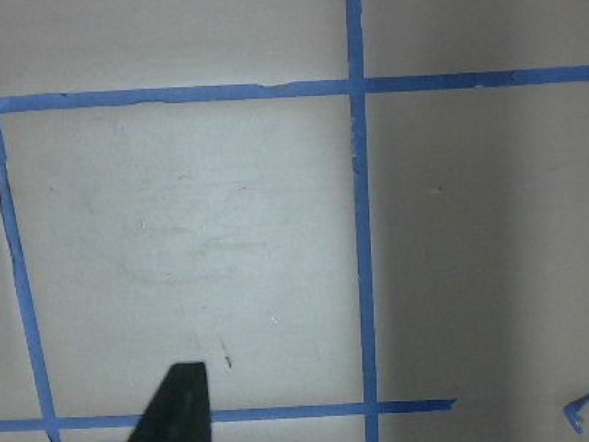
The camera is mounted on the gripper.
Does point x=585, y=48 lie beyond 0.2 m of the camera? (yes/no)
Yes
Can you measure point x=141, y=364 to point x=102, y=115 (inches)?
7.1 in
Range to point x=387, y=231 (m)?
0.464 m
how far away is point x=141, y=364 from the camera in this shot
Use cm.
50.7 cm
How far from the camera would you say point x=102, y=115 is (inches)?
17.9 in
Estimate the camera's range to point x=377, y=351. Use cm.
49.0 cm
